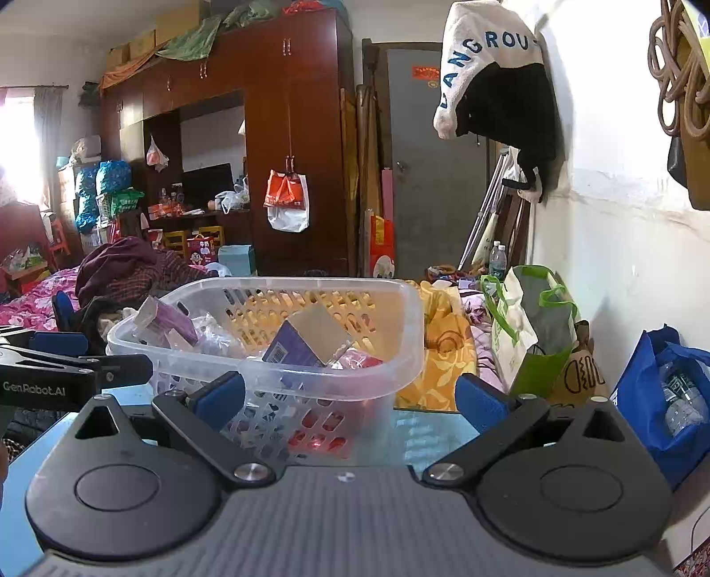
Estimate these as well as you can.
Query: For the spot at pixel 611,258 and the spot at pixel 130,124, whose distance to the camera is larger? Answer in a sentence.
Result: Comparing the spot at pixel 130,124 and the spot at pixel 611,258, the more distant object is the spot at pixel 130,124.
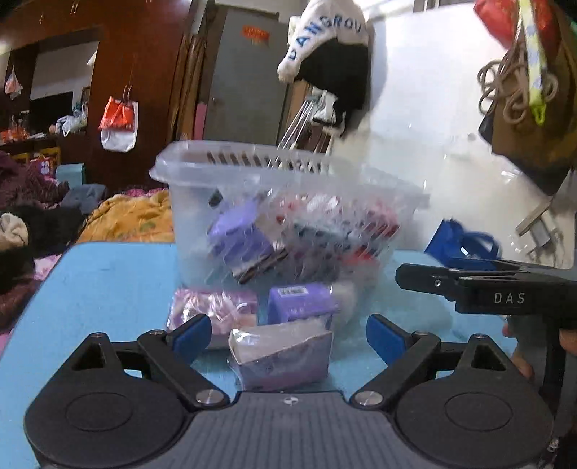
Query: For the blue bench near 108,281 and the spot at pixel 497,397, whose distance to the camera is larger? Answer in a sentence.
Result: Comparing the spot at pixel 497,397 and the blue bench near 108,281, the more distant object is the blue bench near 108,281.
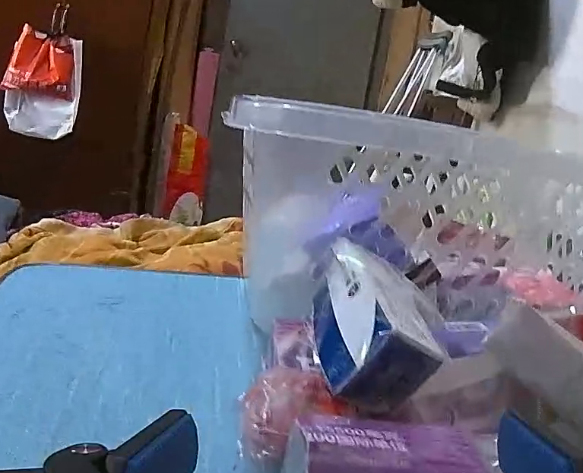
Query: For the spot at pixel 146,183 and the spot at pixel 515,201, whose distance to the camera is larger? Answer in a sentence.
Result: Comparing the spot at pixel 515,201 and the spot at pixel 146,183, the more distant object is the spot at pixel 146,183.
